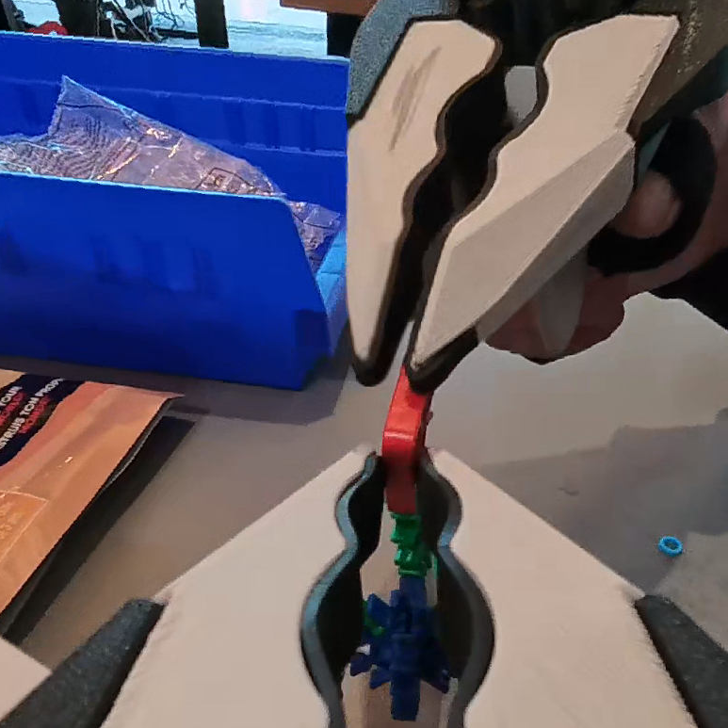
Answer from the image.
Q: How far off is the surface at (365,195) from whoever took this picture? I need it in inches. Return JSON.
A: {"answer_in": 6.7}
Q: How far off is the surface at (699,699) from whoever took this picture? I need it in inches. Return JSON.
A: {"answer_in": 2.8}
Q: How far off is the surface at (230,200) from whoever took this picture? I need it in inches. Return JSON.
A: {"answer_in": 13.4}
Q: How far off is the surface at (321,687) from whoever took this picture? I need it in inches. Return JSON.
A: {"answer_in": 3.0}
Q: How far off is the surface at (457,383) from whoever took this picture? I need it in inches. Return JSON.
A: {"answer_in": 16.1}
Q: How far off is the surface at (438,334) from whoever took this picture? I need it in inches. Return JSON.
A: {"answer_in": 5.7}
